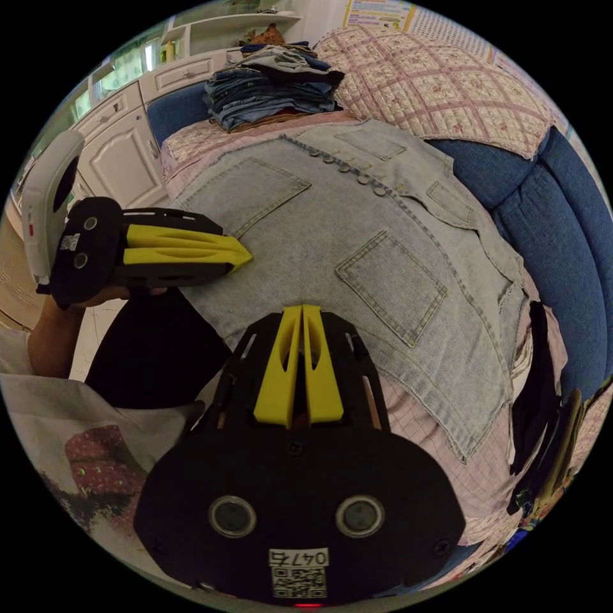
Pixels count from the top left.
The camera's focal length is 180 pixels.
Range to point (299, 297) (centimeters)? 36.0 centimeters
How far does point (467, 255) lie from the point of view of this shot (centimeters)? 45.8 centimeters
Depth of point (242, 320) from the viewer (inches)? 13.4 inches
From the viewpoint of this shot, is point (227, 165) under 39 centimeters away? No
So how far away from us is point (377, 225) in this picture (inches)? 17.5 inches
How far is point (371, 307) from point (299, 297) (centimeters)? 15.0 centimeters
